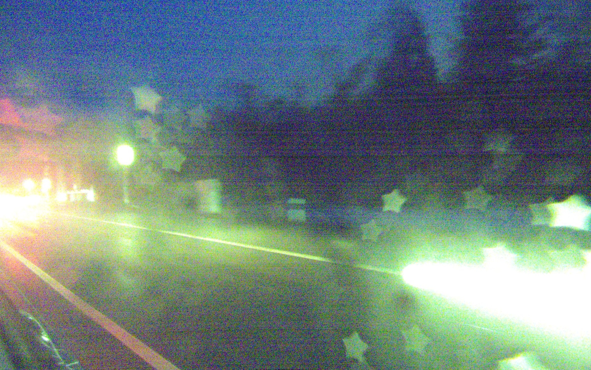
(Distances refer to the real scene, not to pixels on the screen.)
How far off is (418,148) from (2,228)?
1835 cm

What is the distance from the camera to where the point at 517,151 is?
13286mm

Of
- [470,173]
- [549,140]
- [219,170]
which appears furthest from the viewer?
[219,170]

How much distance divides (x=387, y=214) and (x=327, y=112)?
1310 cm

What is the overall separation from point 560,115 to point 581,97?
255cm

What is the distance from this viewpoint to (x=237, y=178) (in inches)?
994

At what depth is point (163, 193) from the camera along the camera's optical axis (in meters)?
28.5

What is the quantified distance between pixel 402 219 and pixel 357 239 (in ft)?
10.4

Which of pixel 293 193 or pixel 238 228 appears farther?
pixel 293 193

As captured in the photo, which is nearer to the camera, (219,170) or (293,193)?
(293,193)

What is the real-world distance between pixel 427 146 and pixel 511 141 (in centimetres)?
342

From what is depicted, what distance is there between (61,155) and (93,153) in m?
3.11

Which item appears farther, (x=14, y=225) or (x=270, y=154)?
(x=270, y=154)

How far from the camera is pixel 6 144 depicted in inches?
1264

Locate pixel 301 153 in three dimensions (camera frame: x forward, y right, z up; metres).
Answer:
(20.73, 0.70, 2.01)

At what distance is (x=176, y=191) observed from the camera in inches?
1082

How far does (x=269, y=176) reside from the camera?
72.5 ft

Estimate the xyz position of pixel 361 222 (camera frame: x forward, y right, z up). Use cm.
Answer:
(1353, 311, -164)

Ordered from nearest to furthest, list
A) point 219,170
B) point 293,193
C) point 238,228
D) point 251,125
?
point 238,228 < point 293,193 < point 219,170 < point 251,125

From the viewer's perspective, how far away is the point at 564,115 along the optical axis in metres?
15.9

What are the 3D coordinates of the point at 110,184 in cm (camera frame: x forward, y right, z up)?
(5050, -2966, -9)

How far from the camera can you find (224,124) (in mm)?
31691

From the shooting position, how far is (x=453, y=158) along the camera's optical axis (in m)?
15.0
